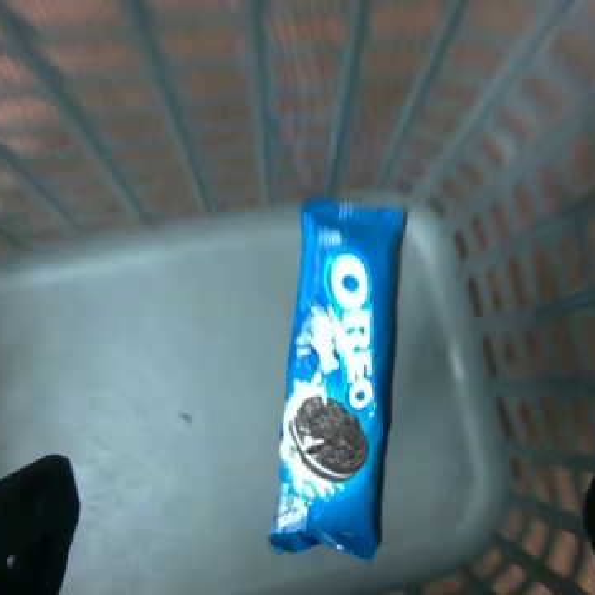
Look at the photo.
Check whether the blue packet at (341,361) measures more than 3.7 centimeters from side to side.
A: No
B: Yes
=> B: Yes
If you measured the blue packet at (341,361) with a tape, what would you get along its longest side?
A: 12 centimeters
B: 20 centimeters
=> B: 20 centimeters
